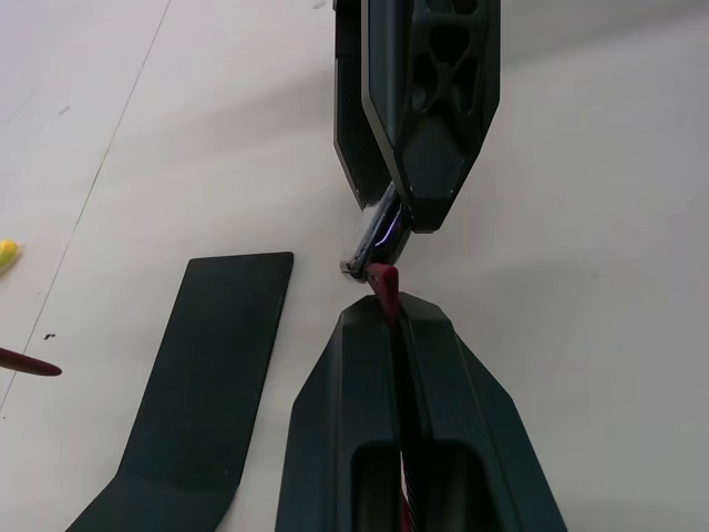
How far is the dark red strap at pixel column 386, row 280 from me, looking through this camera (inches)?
It's roughly 3.4 inches from the lens.
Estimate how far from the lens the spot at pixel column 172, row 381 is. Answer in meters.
Its depth is about 0.204 meters.
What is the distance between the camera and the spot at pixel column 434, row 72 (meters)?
Approximately 0.085 meters.
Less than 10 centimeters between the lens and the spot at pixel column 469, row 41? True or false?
true
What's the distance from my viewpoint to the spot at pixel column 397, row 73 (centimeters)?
8.3 centimeters, roughly.
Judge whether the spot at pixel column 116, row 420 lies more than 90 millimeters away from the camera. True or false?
true
